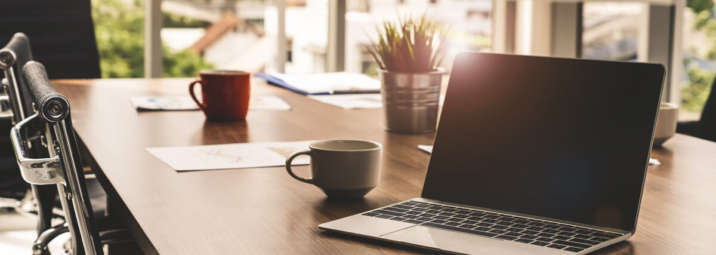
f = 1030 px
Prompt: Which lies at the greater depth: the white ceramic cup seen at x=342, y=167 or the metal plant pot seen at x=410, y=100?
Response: The metal plant pot

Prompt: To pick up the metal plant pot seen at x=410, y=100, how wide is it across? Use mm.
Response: About 107 millimeters

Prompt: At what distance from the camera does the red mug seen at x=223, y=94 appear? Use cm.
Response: About 193.0 centimeters

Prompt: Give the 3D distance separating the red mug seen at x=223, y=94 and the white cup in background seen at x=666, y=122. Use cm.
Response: About 79.3 centimeters

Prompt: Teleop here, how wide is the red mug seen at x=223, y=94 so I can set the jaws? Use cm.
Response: About 11.4 centimeters

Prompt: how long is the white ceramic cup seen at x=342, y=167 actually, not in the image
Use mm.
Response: About 122 millimeters

